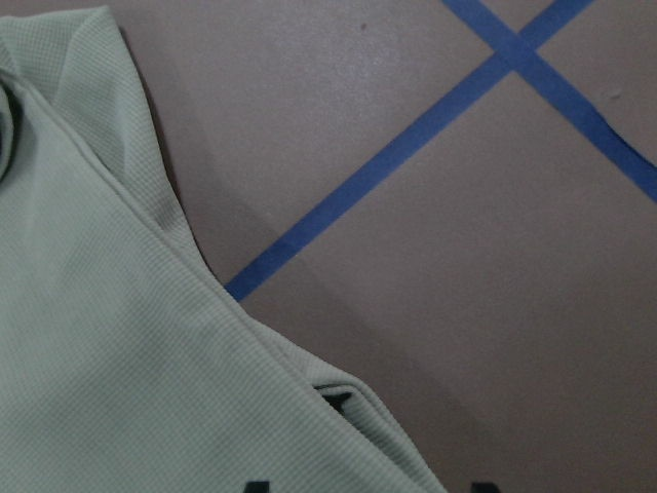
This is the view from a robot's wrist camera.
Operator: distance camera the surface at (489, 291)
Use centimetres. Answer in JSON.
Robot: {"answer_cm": 17.1}
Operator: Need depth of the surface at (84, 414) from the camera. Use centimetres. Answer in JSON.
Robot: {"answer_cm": 18.9}
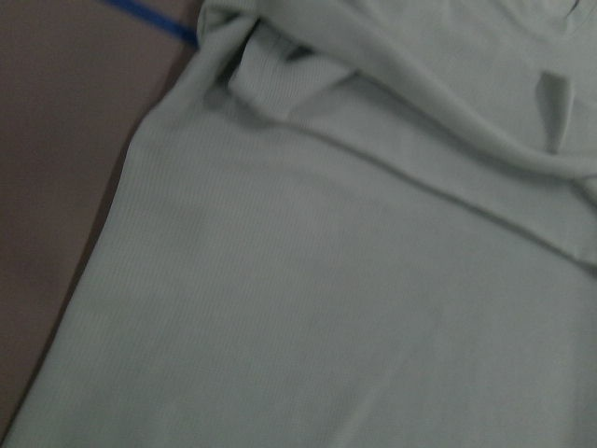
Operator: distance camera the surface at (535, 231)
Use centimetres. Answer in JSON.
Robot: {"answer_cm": 38.9}
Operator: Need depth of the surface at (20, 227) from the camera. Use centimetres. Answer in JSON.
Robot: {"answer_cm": 21.6}
